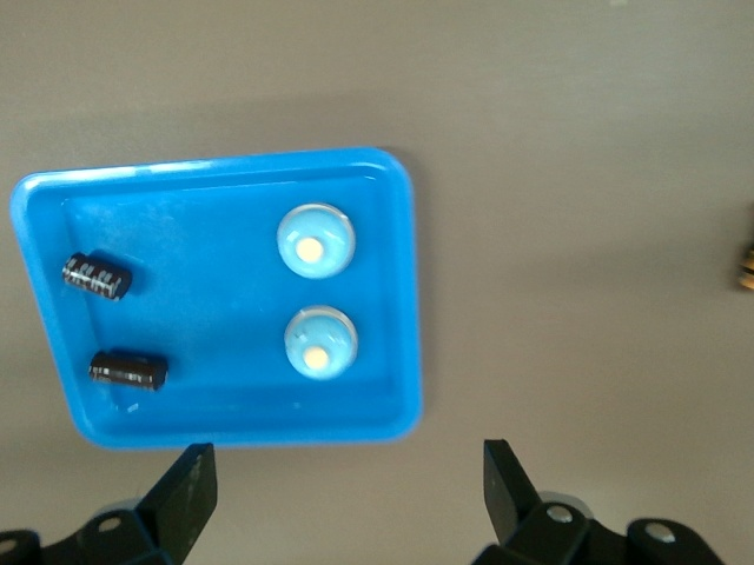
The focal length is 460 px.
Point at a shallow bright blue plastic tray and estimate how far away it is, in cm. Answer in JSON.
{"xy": [408, 294], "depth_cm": 38.2}
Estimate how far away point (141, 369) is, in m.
0.424
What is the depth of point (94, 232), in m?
0.407
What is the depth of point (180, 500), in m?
0.123
